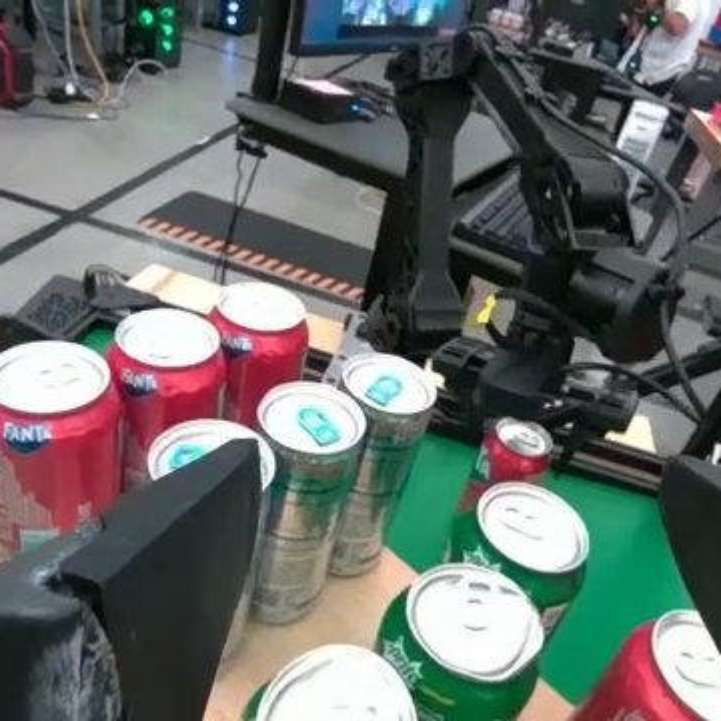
- A person stands across from the camera looking straight at it. To that person, is the silver-topped can located at (307, 413) on the right or left side of the green Sprite can located at (521, 537)?
- Right.
- Suppose the image is mirrored across its vertical midline. Is the red can located at (45, 399) then right or left of centre?
- Right.
- Imagine a barrier running down the right edge of the frame. Which would be nearer to it sideways, the silver-topped can located at (307, 413) or the red can located at (45, 399)?
- The silver-topped can.
- To remove the green Sprite can located at (521, 537) from the shot by discarding one half, right or left, which half goes?
- Right.
